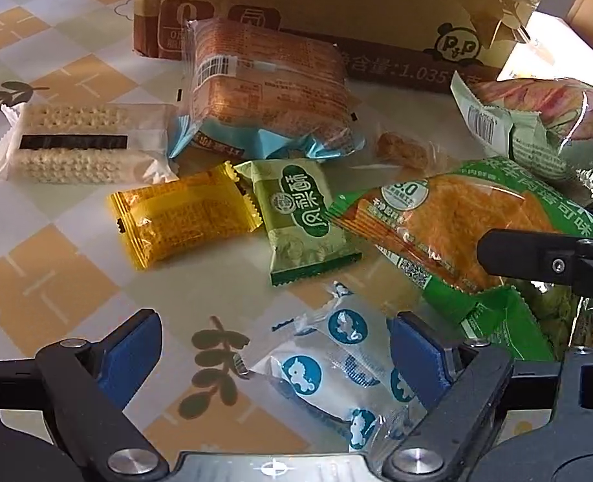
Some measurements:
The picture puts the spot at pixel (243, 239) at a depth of 0.244 meters.
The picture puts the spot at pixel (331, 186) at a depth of 0.280 meters.
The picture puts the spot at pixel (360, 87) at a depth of 0.348 meters.
